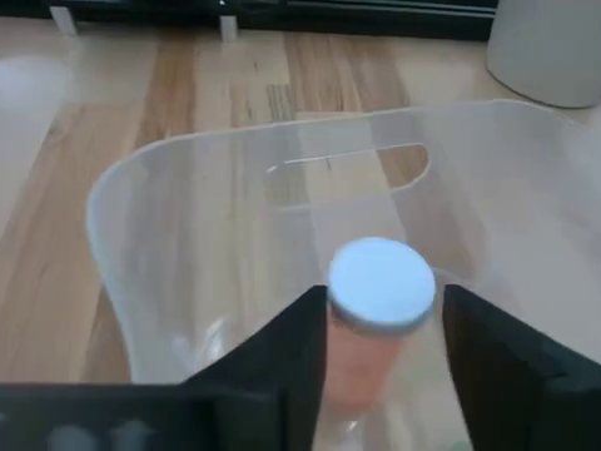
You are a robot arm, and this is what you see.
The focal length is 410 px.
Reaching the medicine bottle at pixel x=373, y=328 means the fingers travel 0.1cm to the left, 0.1cm down and 1.3cm back.
